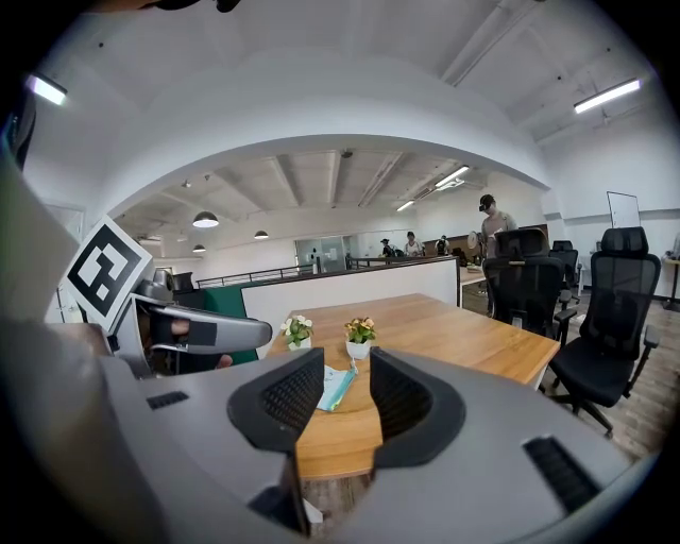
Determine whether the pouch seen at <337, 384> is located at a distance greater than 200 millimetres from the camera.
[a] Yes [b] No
[a]
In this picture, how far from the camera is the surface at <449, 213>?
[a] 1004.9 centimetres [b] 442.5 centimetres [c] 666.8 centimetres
[b]
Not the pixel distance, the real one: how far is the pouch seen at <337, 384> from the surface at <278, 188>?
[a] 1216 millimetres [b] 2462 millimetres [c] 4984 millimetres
[c]
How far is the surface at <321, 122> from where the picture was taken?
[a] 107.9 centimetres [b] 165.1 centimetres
[a]
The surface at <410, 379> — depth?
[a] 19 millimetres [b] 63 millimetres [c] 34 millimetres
[b]
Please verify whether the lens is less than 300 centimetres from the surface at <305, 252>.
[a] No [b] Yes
[a]
